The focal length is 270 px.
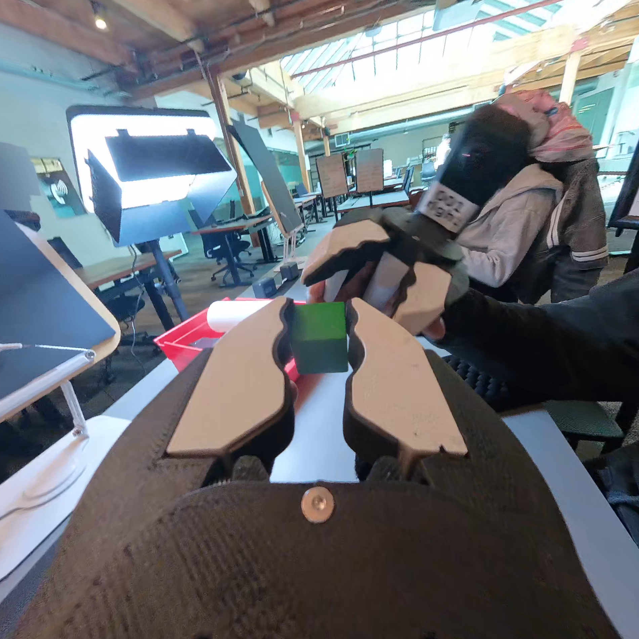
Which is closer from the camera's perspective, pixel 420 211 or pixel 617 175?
pixel 420 211

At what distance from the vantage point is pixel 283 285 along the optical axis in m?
1.022

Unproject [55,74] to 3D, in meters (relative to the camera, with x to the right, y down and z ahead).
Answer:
(-3.688, -3.412, 3.781)

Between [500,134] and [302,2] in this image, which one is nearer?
[500,134]

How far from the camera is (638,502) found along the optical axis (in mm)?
244

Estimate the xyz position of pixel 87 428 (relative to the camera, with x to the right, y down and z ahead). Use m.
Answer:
(-0.416, 0.196, 0.485)

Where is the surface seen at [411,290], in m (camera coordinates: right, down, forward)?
(0.055, -0.017, 0.161)

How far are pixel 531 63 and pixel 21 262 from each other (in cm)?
757.2

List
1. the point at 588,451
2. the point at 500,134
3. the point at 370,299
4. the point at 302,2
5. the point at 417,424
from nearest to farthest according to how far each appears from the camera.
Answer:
the point at 417,424 < the point at 500,134 < the point at 370,299 < the point at 588,451 < the point at 302,2

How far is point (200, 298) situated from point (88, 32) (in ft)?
13.759

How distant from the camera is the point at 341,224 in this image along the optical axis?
0.184 metres

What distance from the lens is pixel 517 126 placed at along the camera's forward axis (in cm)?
16.2

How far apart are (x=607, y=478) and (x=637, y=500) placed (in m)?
0.066

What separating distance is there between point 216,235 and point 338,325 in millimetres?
3815

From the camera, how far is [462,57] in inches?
195.53

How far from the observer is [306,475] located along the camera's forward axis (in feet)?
1.135

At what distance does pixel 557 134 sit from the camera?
77.8 centimetres

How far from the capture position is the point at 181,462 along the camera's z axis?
6.0 centimetres

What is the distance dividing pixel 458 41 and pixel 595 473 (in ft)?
23.623

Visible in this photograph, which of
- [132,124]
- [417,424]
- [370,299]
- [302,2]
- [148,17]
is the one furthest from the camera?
[302,2]

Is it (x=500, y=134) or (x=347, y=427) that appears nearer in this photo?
(x=347, y=427)

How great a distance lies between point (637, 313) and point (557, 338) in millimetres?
68

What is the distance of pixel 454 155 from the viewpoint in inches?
7.58
